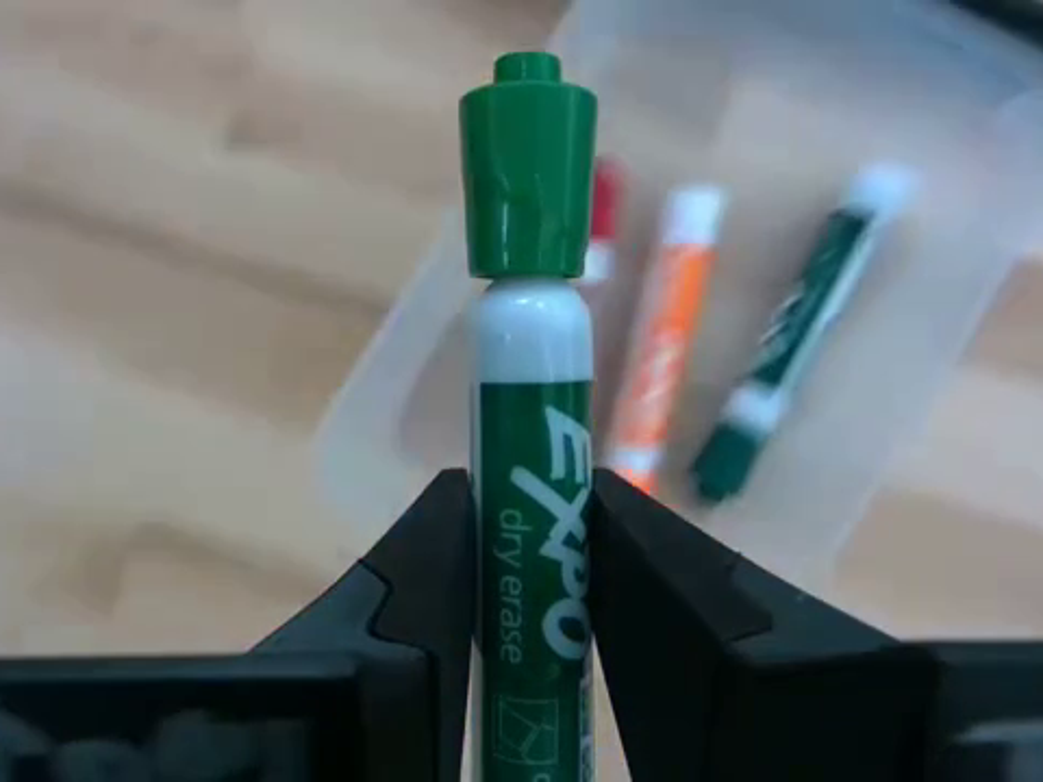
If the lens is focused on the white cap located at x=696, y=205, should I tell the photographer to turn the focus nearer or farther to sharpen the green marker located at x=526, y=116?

Nearer.

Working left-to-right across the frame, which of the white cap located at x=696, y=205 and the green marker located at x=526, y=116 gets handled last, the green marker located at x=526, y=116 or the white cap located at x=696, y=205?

The white cap.

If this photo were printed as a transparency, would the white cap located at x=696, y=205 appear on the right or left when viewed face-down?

Left.

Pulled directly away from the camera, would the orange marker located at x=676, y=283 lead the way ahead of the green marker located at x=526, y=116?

Yes.

